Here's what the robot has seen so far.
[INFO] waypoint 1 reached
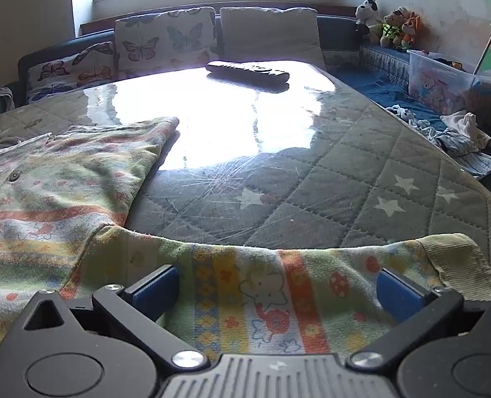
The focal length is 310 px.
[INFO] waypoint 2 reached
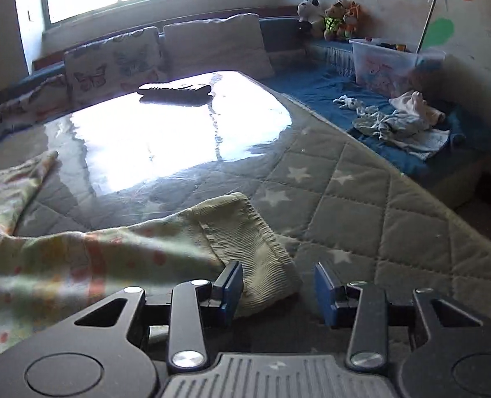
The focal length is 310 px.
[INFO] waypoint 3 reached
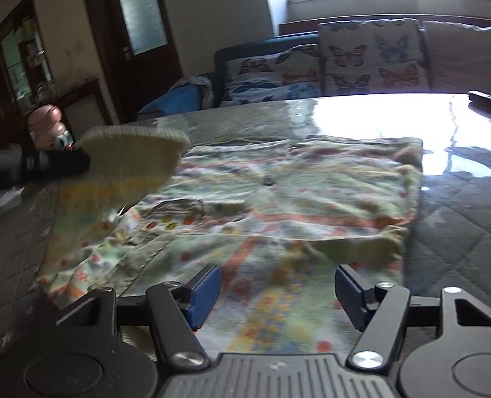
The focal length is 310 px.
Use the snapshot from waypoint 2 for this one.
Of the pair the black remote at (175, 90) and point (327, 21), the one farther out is point (327, 21).
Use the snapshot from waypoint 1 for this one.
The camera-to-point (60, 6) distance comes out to 142.5 cm.
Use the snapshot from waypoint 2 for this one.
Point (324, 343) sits 13.7 cm from the camera.
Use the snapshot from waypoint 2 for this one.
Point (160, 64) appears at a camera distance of 162.9 cm.
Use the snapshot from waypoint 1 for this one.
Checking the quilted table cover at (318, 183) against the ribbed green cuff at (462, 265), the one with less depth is the ribbed green cuff.
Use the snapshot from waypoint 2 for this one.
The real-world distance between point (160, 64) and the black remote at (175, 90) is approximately 134.2 cm.
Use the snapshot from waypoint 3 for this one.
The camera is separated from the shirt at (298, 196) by 30.4 cm.
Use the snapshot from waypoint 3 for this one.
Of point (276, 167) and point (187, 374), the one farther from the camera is point (276, 167).
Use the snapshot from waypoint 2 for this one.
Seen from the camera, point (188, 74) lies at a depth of 167.6 cm.
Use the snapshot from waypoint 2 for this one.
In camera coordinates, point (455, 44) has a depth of 97.7 cm.
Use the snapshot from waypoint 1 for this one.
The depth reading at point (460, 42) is 112.6 cm.
